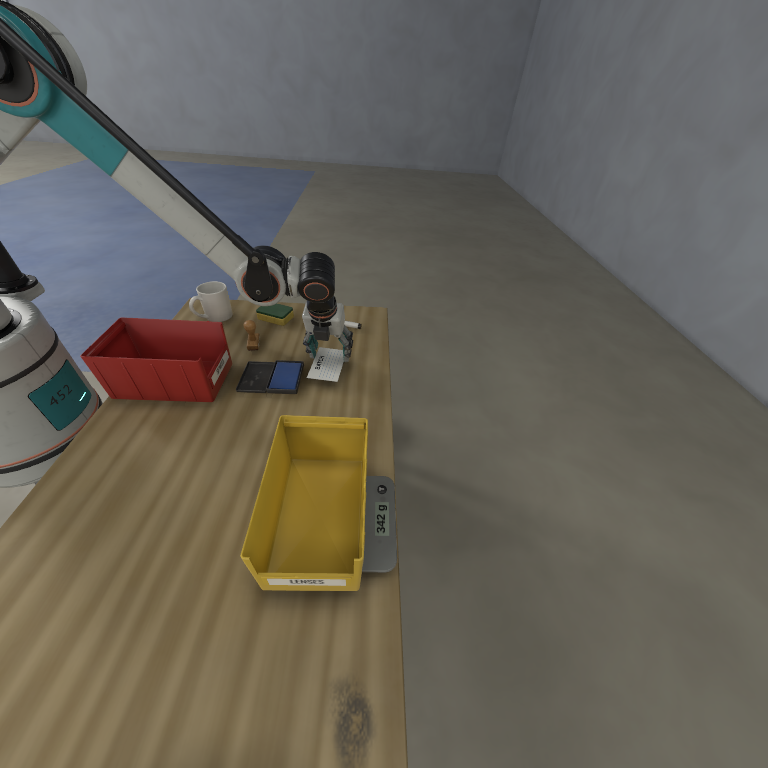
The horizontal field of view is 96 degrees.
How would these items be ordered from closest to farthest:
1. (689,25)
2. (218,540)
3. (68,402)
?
1. (218,540)
2. (68,402)
3. (689,25)

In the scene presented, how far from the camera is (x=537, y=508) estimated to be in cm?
147.1

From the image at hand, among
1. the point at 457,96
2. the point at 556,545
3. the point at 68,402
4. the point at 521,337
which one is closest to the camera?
the point at 68,402

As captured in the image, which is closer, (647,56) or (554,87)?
(647,56)

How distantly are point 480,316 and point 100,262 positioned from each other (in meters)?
3.169

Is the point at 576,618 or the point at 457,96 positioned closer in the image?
the point at 576,618

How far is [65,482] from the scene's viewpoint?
622 mm

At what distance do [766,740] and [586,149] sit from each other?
4.863 meters

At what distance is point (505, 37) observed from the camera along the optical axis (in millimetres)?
5402

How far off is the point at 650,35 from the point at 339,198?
11.426 ft

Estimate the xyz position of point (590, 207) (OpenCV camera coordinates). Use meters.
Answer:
(2.284, -1.952, 3.799)

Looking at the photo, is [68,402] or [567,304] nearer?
[68,402]

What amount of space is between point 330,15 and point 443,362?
6.357 metres

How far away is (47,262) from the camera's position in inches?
111.01

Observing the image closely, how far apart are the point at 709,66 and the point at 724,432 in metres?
2.699

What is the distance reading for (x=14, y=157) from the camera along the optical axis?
5252mm

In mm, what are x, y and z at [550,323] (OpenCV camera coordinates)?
(1274, -463, 2627)

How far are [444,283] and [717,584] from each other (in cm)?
248.5

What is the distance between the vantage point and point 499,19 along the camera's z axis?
17.289 feet

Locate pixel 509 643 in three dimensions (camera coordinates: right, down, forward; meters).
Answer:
(0.406, 0.839, 1.110)

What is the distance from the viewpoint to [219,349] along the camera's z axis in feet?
2.827

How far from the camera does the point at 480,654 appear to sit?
1084 millimetres

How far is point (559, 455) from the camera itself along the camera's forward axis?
1690mm
